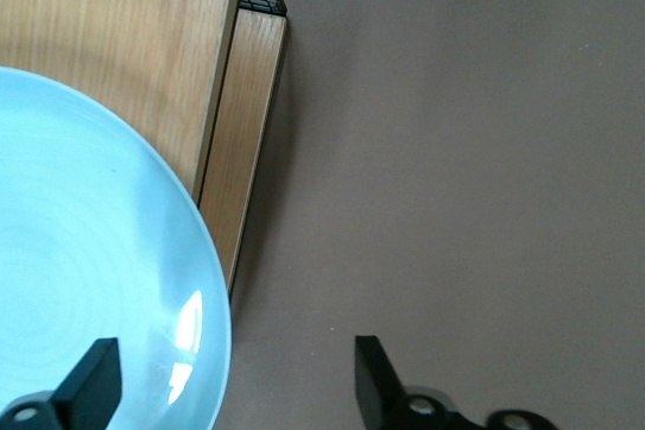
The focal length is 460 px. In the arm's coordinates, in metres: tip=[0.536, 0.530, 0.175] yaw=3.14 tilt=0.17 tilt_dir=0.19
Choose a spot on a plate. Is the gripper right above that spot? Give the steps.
Plate: at (44, 234)
Where the gripper would land: (237, 349)
Gap right in the picture ≈ -0.081 m
Gap up in the picture ≈ 0.037 m
Picture right, in the arm's axes = (cos(yaw), sin(yaw)) = (cos(3.14), sin(3.14)) = (-1.000, 0.002)
Picture up, in the arm's axes = (-sin(yaw), cos(yaw)) = (-0.002, -1.000)
Move = gap right × picture right + gap up × picture up = -0.081 × (-1.000, 0.002) + 0.037 × (-0.002, -1.000) = (0.081, -0.037) m
Goal = tip + move = (0.536, 0.530) + (0.081, -0.037) = (0.617, 0.493) m
Distance to move = √(0.081² + (-0.037)²) = 0.089 m
Lined up (within 0.02 m)? 0.089 ≥ 0.02, so no
